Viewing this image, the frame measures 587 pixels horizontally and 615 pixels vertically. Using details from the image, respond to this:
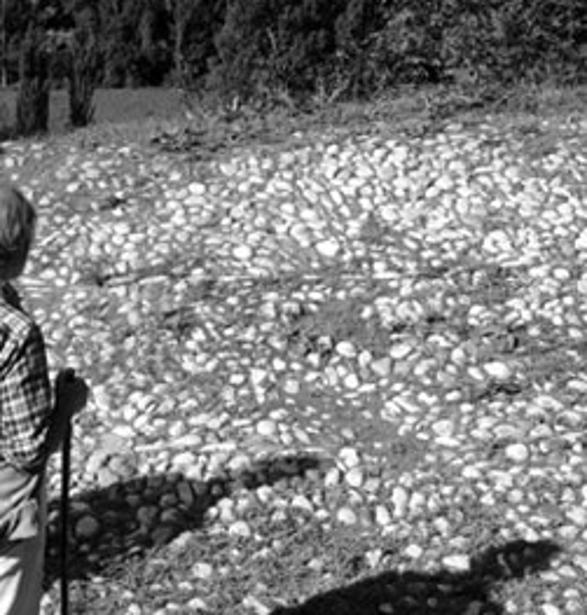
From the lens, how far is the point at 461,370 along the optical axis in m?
9.48

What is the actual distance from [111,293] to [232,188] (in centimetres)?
229

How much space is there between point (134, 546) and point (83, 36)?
43475mm

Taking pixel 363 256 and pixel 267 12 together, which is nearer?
pixel 363 256

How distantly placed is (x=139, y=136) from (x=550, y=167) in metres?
4.12

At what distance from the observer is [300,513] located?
792 centimetres

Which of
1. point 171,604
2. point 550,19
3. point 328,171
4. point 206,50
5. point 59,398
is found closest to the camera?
point 59,398

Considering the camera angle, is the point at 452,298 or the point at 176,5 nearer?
the point at 452,298

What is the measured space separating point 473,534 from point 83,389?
3288 millimetres

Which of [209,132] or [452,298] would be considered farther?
[209,132]

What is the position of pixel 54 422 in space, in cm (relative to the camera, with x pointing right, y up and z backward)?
(-83, -40, -493)

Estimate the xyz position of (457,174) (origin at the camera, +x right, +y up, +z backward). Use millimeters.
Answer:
(1426, 1173, -12660)

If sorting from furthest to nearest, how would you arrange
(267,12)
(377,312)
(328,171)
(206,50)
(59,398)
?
(206,50)
(267,12)
(328,171)
(377,312)
(59,398)

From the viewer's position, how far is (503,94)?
15.2 meters

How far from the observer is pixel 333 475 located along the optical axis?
828 cm

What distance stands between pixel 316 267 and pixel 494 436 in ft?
9.40

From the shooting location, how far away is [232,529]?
25.4 ft

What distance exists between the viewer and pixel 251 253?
11369 mm

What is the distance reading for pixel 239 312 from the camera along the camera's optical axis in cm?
1020

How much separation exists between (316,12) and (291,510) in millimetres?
33434

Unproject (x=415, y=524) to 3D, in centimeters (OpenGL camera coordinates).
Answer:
(65, -117, -786)

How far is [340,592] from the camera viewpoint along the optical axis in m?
7.22

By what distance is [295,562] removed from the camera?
24.5ft
